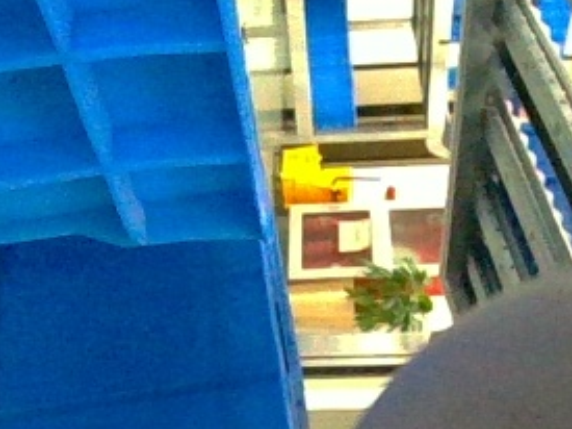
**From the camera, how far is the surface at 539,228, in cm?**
101.8

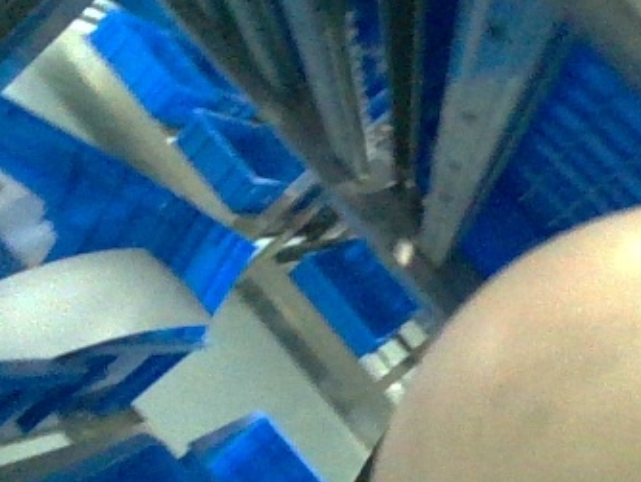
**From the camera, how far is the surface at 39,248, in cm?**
79.6

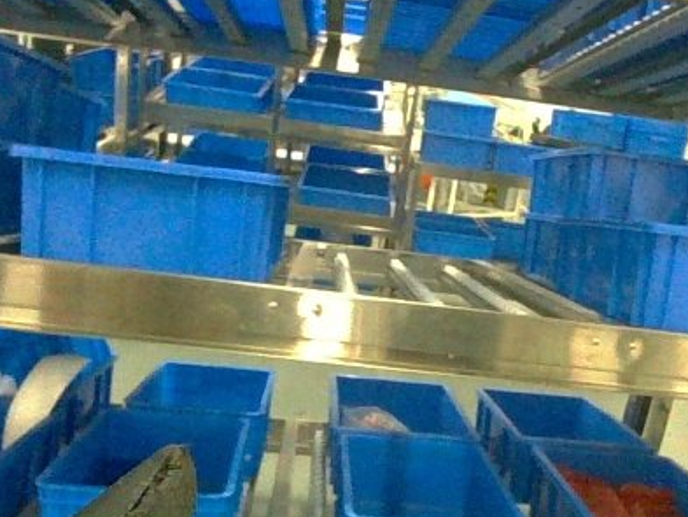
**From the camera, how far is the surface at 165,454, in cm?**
9.9

